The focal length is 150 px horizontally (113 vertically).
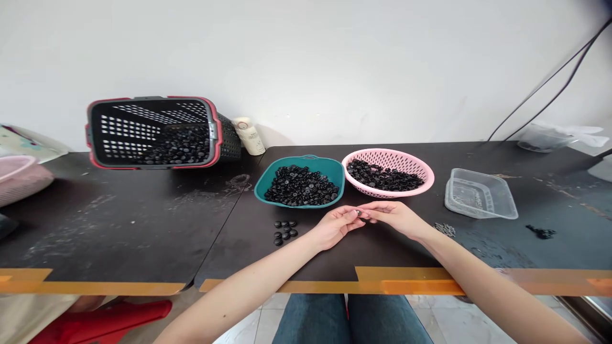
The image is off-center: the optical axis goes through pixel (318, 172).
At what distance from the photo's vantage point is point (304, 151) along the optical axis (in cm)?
67.4

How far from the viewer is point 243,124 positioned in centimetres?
49.3

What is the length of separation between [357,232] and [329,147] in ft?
1.50

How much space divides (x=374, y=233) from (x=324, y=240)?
174mm

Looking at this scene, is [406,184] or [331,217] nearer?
[331,217]

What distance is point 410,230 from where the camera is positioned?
0.887 feet

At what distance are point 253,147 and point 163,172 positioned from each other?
343 mm

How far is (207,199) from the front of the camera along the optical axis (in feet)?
1.46

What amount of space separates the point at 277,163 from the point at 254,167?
6.49 inches

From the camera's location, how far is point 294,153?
0.68 metres

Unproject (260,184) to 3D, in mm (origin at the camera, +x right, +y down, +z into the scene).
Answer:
(-147, 41, 382)

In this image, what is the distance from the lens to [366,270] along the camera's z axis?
282 millimetres

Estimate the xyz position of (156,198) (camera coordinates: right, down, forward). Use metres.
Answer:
(-0.490, 0.105, 0.456)

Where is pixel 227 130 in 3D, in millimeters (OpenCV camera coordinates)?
(-299, -180, 493)

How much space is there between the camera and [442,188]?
442 mm

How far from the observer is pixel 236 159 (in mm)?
599

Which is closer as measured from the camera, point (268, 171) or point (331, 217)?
point (331, 217)

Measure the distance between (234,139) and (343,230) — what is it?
1.735 ft

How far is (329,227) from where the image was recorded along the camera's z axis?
29.1 centimetres

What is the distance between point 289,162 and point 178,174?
42.1cm
